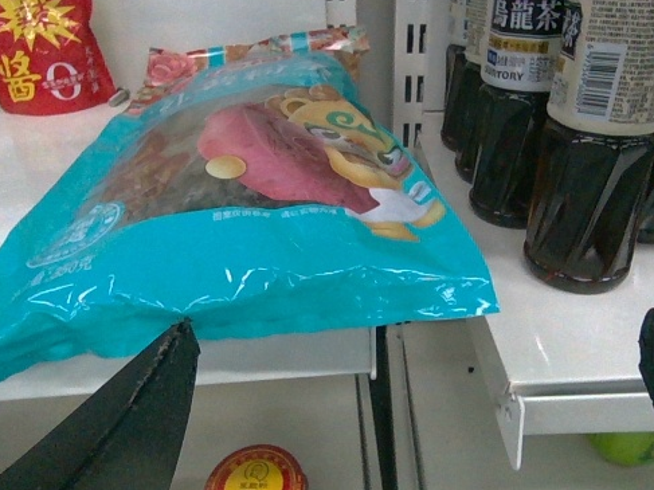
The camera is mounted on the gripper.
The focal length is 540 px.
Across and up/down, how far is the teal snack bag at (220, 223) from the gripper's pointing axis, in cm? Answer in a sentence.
You'd move 6.8 centimeters to the left and 4.1 centimeters down.
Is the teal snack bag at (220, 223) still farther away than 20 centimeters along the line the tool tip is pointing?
No
